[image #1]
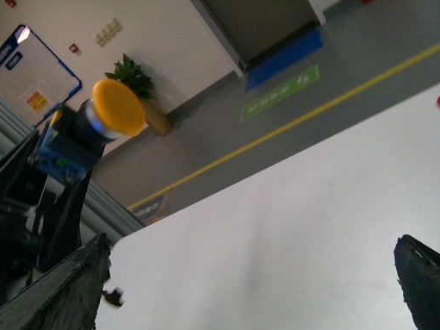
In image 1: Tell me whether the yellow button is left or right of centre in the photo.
left
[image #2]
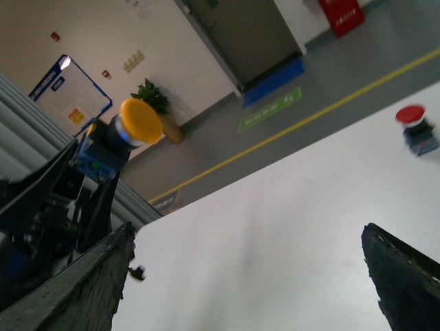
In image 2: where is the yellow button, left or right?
left
